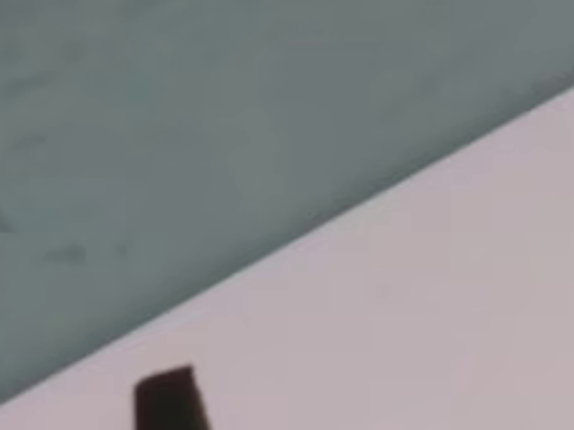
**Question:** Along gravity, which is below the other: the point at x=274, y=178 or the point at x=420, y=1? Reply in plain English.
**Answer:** The point at x=274, y=178 is lower.

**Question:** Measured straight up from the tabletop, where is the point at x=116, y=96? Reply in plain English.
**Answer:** Its height is 6.1 cm.

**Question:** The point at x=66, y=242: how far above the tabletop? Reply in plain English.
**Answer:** It's 3.0 cm up.

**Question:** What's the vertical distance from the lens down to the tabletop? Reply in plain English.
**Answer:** The camera is at 20.3 cm.

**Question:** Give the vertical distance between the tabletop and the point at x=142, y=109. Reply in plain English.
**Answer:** Its height is 5.5 cm.

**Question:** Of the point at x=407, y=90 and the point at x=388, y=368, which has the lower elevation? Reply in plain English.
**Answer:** The point at x=388, y=368 is lower.

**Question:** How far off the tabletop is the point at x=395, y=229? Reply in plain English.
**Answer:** Its height is 0.0 cm.

